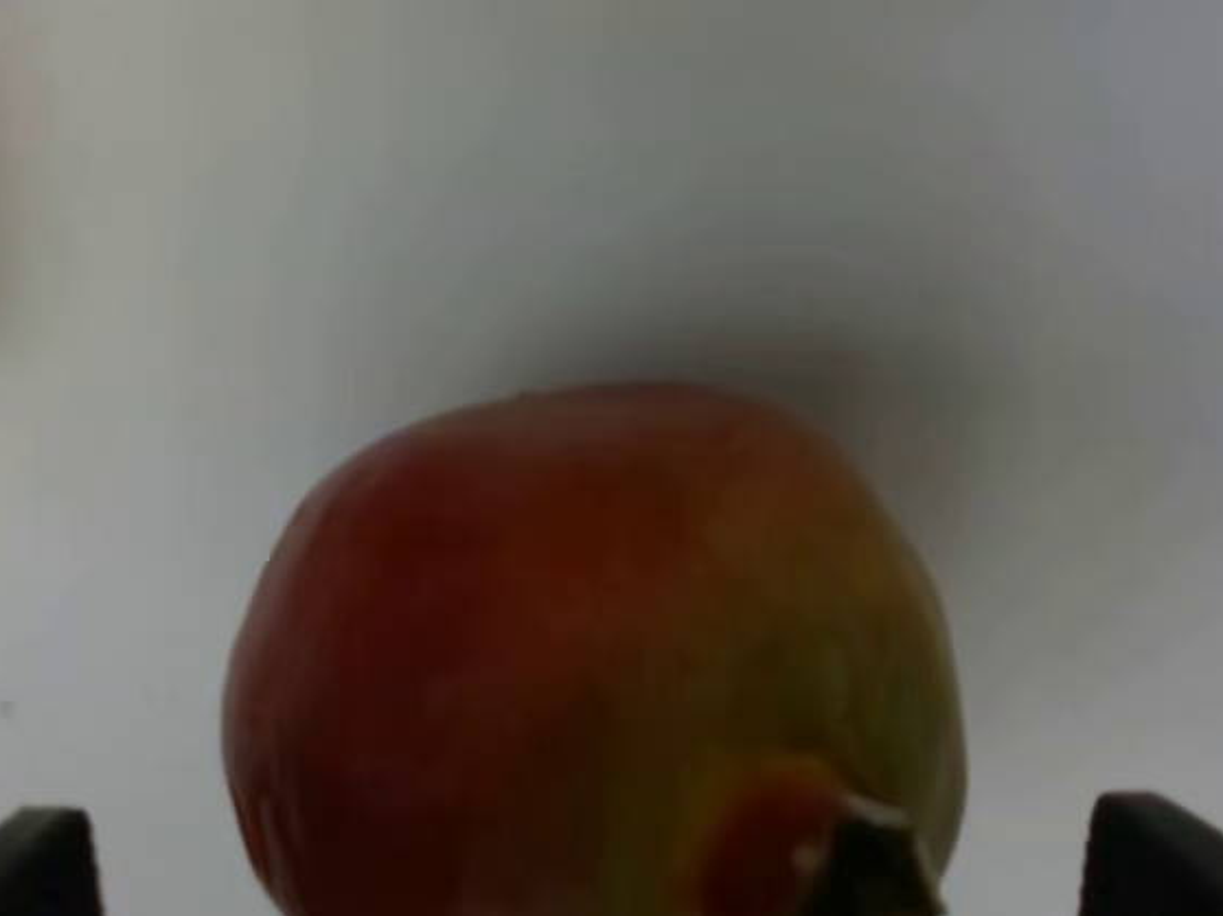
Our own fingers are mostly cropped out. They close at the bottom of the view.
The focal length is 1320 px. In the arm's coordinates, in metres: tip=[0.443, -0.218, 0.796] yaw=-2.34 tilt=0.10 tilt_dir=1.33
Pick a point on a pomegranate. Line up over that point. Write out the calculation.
Pomegranate: at (595, 702)
Where the gripper would land: (597, 874)
Offset right in the picture ≈ 0.000 m
Offset up in the picture ≈ 0.021 m
Picture right, in the arm's axes = (cos(yaw), sin(yaw)) = (cos(-2.34), sin(-2.34)) = (-0.696, -0.718)
Picture up, in the arm's axes = (-sin(yaw), cos(yaw)) = (0.718, -0.696)
Move = offset right × picture right + offset up × picture up = 0.000 × (-0.696, -0.718) + 0.021 × (0.718, -0.696) = (0.015, -0.015) m
Goal = tip + move = (0.443, -0.218) + (0.015, -0.015) = (0.458, -0.233) m
Distance to move = √(0.015² + (-0.015)²) = 0.021 m
Lined up before moving (within 0.02 m)? 0.021 ≥ 0.02, so no
